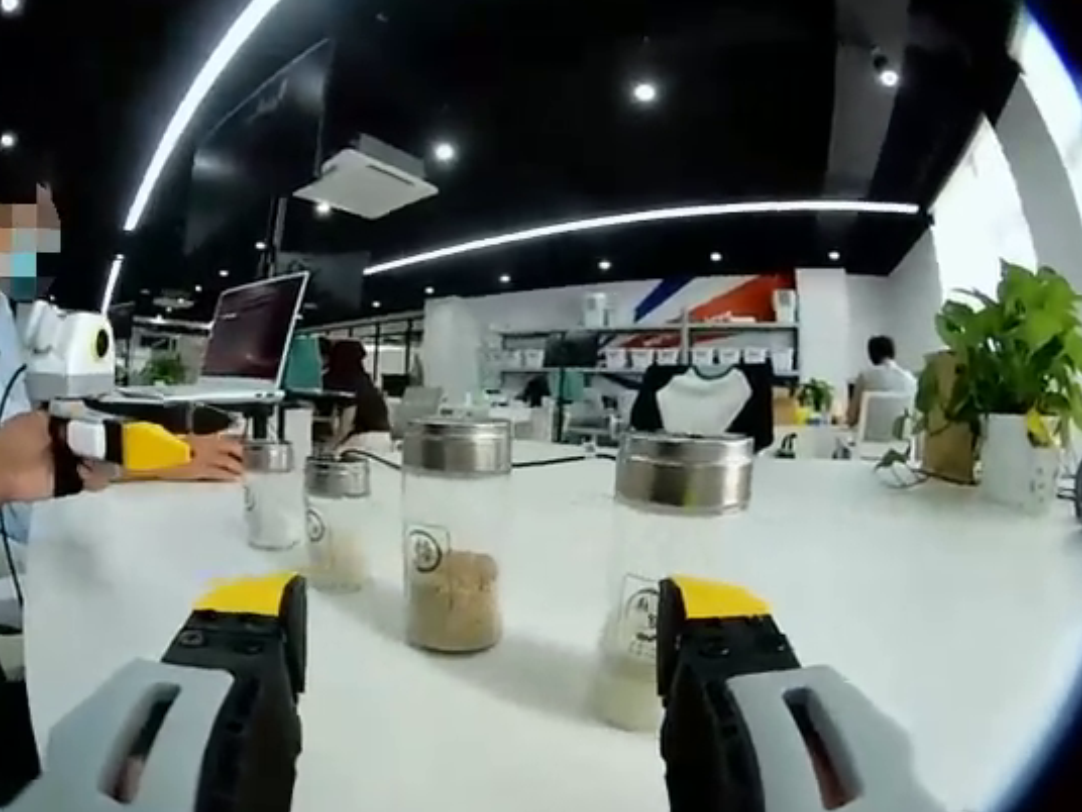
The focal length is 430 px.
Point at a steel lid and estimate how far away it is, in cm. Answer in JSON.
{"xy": [443, 443], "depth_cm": 18.9}
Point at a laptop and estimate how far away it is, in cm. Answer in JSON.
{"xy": [255, 320], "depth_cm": 80.6}
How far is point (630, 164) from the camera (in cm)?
326.3
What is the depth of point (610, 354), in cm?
528.5
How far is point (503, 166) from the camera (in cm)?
353.2
